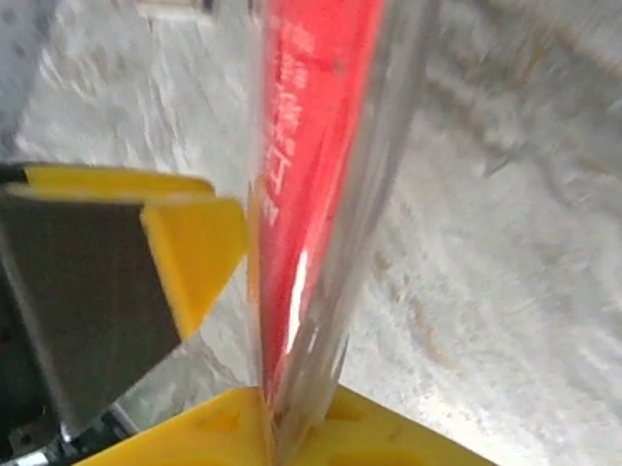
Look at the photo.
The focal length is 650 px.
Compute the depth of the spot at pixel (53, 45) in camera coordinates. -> 20.1 inches
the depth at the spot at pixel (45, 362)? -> 5.8 inches
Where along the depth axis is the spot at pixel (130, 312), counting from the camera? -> 6.0 inches
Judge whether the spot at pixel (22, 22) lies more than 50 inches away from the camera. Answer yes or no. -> No
